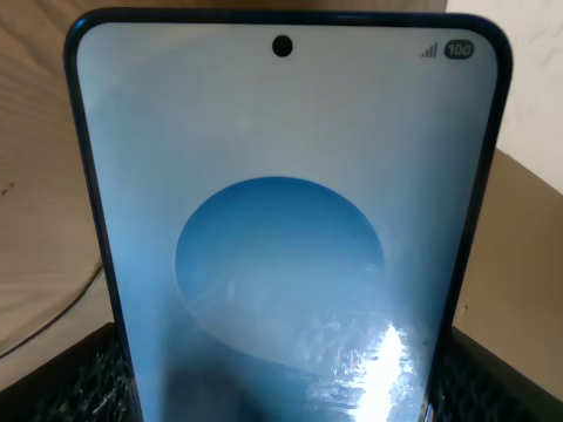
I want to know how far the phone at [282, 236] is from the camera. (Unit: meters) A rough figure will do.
About 0.08 meters from the camera.
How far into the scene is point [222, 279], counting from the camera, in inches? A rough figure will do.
3 inches from the camera.
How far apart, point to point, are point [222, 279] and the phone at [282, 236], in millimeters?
They're about 16 millimeters apart.
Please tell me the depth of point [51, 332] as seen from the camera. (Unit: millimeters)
Roughly 387 millimeters.
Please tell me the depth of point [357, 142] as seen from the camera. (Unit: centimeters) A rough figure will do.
7 centimeters.
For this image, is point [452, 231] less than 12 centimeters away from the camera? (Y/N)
Y.
